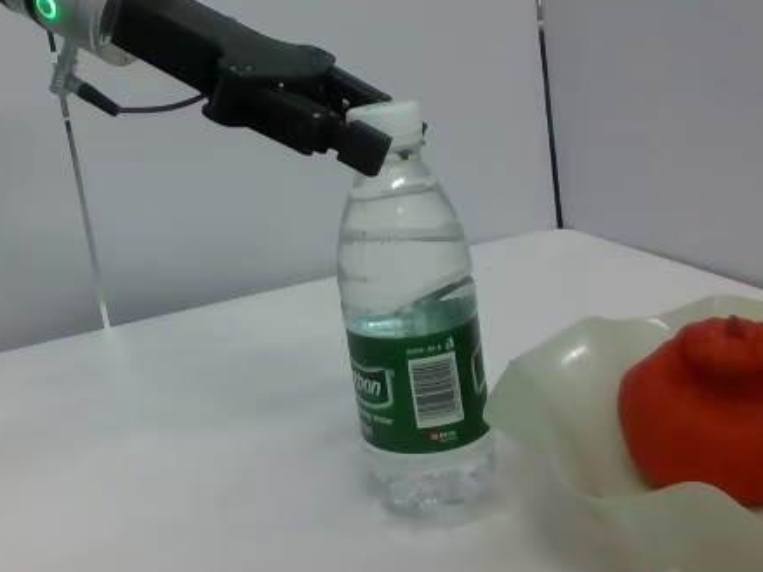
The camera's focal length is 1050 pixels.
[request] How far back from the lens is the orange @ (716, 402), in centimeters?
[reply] Approximately 44.3 cm
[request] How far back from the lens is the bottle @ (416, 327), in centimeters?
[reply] Approximately 44.6 cm
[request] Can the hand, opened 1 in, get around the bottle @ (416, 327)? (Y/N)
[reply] N
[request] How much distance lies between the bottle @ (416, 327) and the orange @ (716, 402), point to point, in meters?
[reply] Approximately 0.128 m
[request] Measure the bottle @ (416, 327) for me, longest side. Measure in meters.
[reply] Approximately 0.181 m
